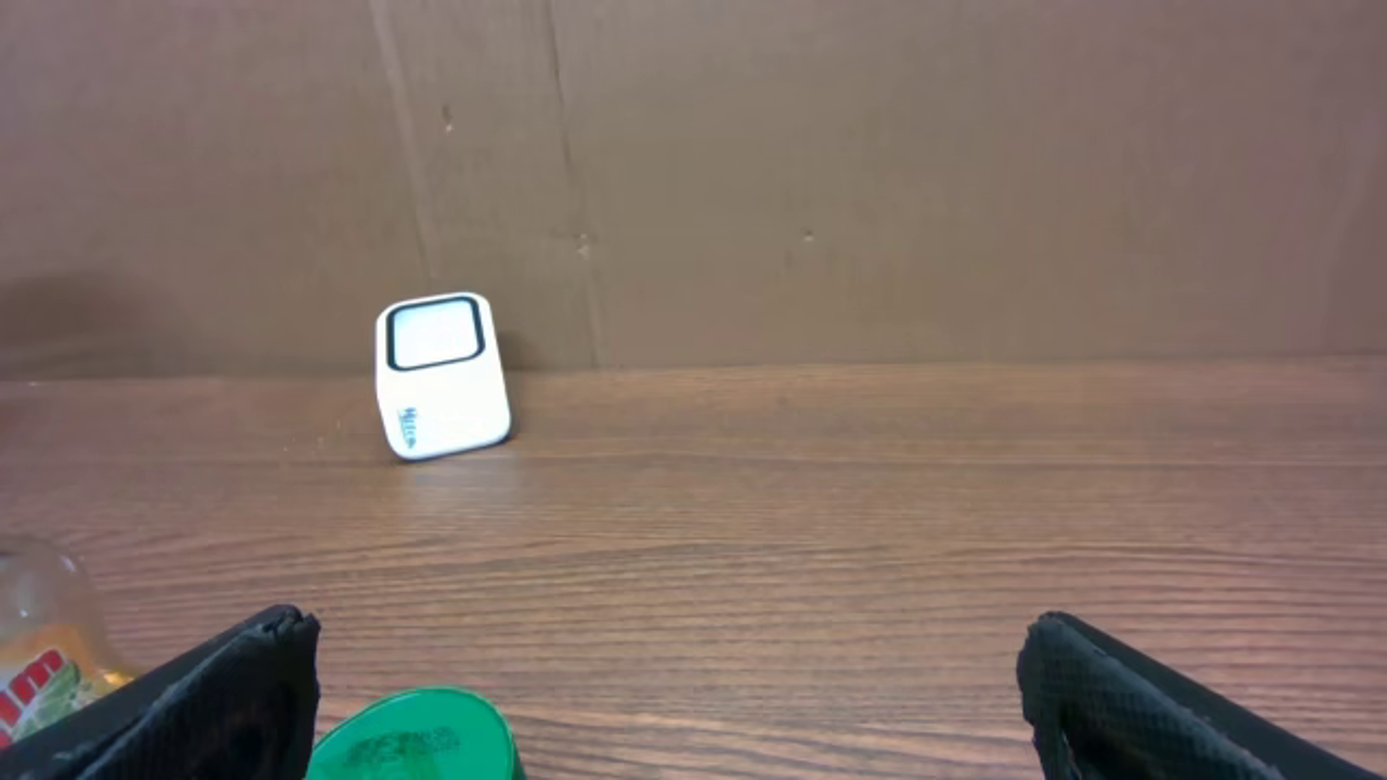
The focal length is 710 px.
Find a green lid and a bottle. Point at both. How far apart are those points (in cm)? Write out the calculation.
Green lid: pixel (430, 735), depth: about 20.7 cm
Bottle: pixel (59, 664), depth: about 22.7 cm
Difference in the image plane: about 12.9 cm
Depth difference = 22.7 - 20.7 = 2.0 cm
Total distance = sqrt(difference in the image plane^2 + depth difference^2) = sqrt(12.9^2 + 2.0^2) = 13.1 cm
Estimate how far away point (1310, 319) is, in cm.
55.1
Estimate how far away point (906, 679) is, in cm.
31.4
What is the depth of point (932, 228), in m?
0.56
